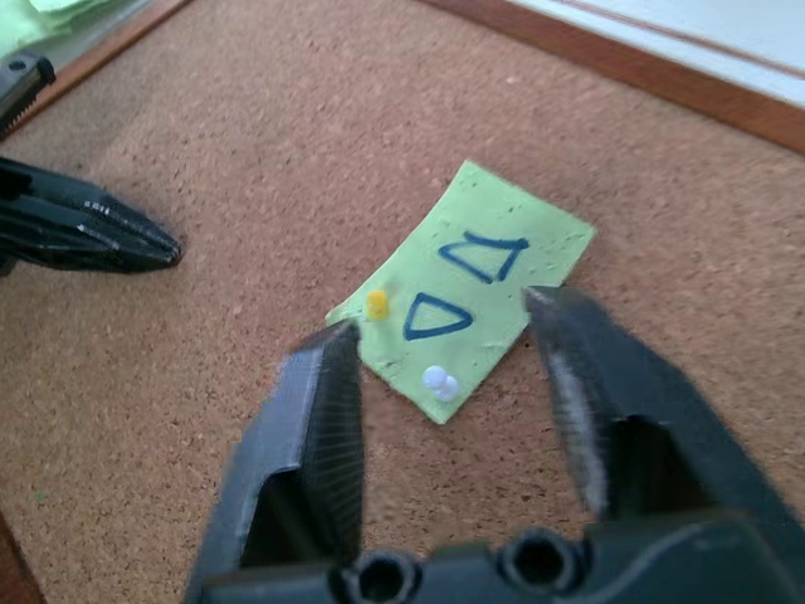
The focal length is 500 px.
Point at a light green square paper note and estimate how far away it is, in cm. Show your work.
Pixel: (467, 291)
Endpoints: (380, 376), (535, 197)
Apparent size = √((535 - 380)² + (376 - 197)²) = 237 px
True size ≈ 8.5 cm
Distance = focal length × true size / apparent size = 500 × 8.5 / 237 = 17.9 cm
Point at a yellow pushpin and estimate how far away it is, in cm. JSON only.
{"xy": [376, 305], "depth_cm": 16.9}
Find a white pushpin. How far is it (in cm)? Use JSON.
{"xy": [438, 381], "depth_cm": 15.4}
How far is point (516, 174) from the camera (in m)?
0.19
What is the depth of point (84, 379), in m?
0.17
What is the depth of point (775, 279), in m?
0.15
